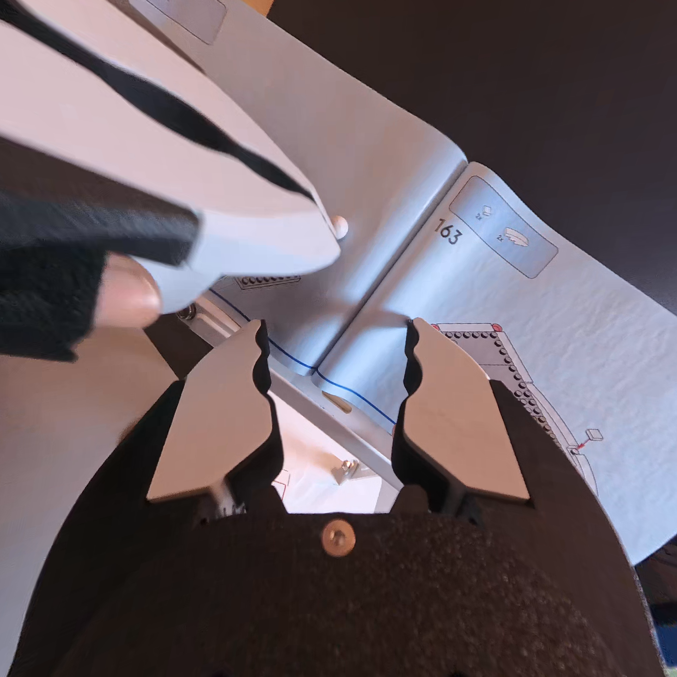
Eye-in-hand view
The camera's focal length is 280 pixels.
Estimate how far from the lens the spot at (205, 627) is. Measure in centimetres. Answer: Maybe 4.0 centimetres.
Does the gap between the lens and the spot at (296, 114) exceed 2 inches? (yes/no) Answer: yes
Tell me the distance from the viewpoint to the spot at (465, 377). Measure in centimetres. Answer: 9.1 centimetres from the camera.
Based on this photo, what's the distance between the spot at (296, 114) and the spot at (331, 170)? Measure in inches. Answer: Roughly 1.2 inches in a straight line.
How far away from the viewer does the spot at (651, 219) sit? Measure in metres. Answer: Roughly 0.113 metres.
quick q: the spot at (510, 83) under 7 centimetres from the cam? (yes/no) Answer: no
